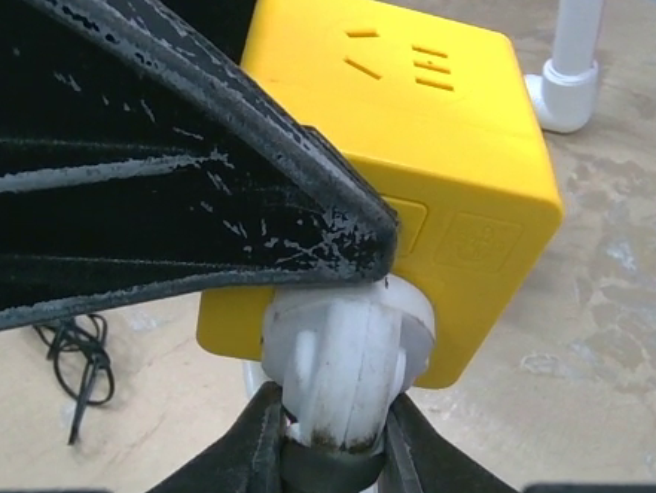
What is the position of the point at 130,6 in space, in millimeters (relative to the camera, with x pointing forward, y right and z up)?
(77, -23, 28)

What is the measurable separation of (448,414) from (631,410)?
0.092 metres

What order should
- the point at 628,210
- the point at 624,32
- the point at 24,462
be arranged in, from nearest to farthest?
the point at 24,462 → the point at 628,210 → the point at 624,32

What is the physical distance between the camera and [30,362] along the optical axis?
41.4cm

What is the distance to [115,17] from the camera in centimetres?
7.5

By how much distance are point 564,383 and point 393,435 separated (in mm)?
255

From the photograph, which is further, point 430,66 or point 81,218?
point 430,66

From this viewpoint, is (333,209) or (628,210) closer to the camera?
(333,209)

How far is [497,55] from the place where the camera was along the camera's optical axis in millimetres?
138

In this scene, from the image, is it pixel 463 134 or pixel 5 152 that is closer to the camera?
pixel 5 152

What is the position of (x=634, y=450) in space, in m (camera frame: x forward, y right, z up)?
(0.305, 0.150, -0.099)

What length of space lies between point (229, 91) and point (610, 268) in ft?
1.115

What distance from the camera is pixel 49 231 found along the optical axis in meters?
0.096

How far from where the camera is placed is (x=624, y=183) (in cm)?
41.0

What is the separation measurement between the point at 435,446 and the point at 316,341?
27mm

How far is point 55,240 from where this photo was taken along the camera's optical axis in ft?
0.318

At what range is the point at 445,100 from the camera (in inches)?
4.73

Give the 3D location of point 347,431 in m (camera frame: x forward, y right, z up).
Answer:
(0.109, 0.003, -0.032)

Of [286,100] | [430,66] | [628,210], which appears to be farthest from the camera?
[628,210]

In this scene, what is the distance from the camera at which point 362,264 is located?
4.14 inches

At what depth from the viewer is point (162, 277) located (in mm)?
100

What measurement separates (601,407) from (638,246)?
10.9 centimetres

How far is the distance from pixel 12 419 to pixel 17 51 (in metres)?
0.371
